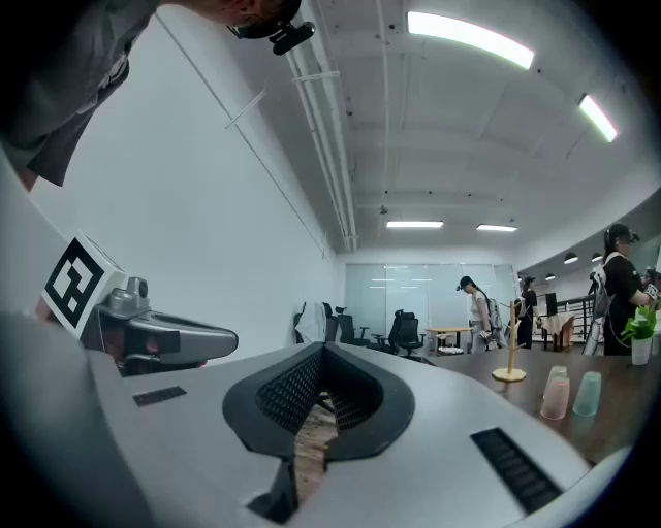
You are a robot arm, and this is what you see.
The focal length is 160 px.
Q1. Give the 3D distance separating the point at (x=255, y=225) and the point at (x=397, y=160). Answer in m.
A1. Close to 2.90 m.

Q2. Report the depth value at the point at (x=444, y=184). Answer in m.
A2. Its depth is about 2.79 m.

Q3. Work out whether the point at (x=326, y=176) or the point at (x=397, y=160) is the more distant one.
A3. the point at (x=397, y=160)

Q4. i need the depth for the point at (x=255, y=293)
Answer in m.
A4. The depth is 1.17 m.

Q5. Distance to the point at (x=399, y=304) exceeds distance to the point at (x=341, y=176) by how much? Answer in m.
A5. It's 1.74 m deeper.

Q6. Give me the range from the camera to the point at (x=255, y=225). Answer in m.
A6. 1.17 m or so.

